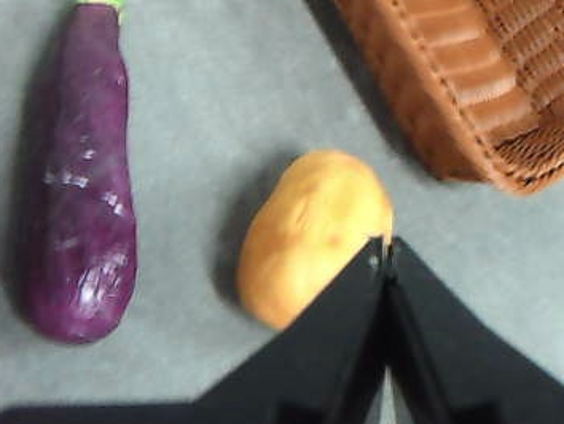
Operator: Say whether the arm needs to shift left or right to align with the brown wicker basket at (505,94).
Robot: I'd say right.
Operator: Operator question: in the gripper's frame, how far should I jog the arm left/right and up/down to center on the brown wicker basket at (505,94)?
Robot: Move 0.086 m right and 0.093 m down.
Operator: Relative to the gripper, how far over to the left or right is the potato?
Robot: That's 0.023 m left.
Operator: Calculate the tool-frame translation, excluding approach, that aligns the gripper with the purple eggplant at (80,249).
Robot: You'd move 0.102 m left and 0.055 m down.
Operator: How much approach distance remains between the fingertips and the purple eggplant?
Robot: Roughly 0.097 m ahead of the tips.
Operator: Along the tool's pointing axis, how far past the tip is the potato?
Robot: The potato: 0.157 m.
